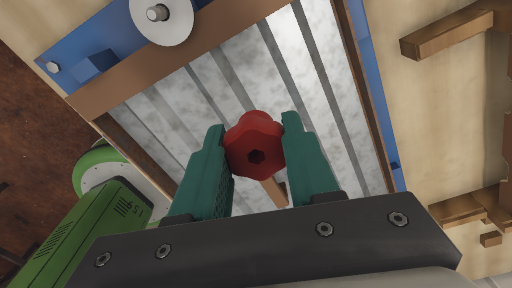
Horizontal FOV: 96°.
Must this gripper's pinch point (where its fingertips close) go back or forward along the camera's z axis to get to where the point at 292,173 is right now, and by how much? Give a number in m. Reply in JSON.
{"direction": "back", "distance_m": 0.059}

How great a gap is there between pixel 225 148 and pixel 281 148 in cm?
3.1

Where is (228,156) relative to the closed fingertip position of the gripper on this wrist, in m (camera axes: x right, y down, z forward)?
(-0.016, 0.012, -0.021)

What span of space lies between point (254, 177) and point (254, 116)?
37mm

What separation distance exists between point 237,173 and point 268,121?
0.036 meters

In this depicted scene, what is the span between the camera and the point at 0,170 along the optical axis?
1.401m

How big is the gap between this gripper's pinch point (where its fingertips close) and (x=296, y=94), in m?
0.119

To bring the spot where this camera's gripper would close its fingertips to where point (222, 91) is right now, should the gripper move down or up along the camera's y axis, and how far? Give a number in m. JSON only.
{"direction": "up", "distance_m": 0.051}

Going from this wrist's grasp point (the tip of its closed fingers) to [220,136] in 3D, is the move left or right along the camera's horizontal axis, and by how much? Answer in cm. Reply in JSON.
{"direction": "left", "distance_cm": 2.1}

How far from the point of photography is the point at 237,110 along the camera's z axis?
0.259 m

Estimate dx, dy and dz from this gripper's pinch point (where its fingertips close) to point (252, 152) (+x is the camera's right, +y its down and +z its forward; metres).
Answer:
(-0.002, 0.010, -0.010)

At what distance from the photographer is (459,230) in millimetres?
416

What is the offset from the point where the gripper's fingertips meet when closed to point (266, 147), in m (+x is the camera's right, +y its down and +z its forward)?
(0.006, 0.007, -0.024)

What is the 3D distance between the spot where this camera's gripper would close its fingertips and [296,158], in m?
0.056

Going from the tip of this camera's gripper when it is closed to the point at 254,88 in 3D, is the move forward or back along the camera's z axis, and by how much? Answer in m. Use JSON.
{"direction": "forward", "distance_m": 0.102}

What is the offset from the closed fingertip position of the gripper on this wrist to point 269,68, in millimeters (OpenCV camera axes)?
(14, -74, 91)

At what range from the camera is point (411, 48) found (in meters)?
0.225

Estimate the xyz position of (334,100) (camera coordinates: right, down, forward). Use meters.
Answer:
(0.088, -0.049, 0.262)

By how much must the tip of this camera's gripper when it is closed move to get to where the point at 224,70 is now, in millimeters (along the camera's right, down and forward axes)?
(-32, -70, 84)

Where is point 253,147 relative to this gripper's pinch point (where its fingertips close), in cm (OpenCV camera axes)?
(-0.2, 0.7, -2.5)
